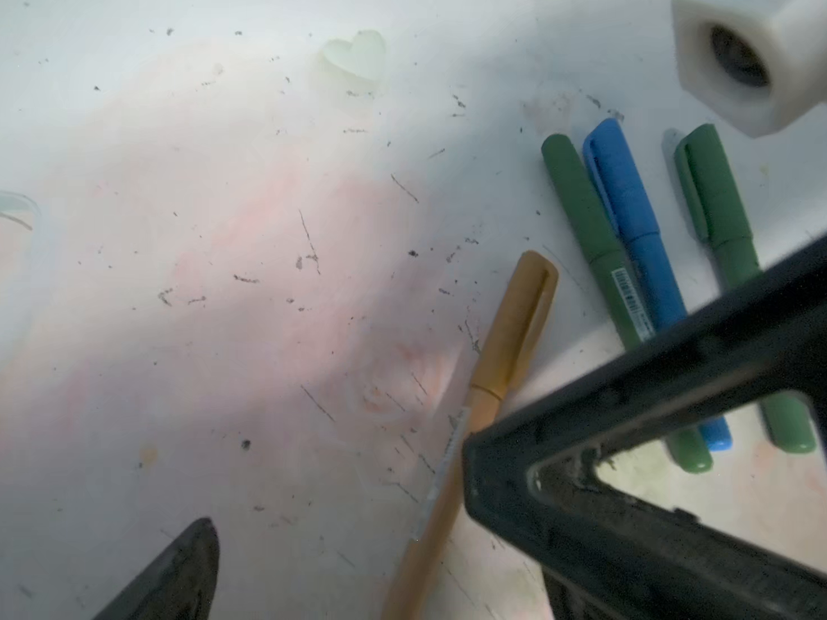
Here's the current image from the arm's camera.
**Question:** Is the dark green pen at (594, 250) to the gripper's left or to its right?
A: right
B: left
**Answer:** A

**Question:** Give the up/down error between the gripper's forward axis and the dark green pen at (594, 250), measured in the wrist camera view.
A: up by 3.9 cm
B: down by 3.9 cm
**Answer:** A

**Question:** What left/right and up/down correction puts the capped tan-gold pen at (494, 390) dead ahead of the jaws?
A: right by 4.4 cm and up by 0.2 cm
B: left by 4.4 cm and up by 0.2 cm
**Answer:** A

**Question:** sideways offset the blue pen at (634, 226) vs gripper
A: left by 11.1 cm
B: right by 11.1 cm
**Answer:** B

**Question:** Estimate the distance between the camera and the blue pen at (634, 226).
A: 35.8 cm
B: 53.7 cm
C: 23.9 cm
D: 15.9 cm
**Answer:** D

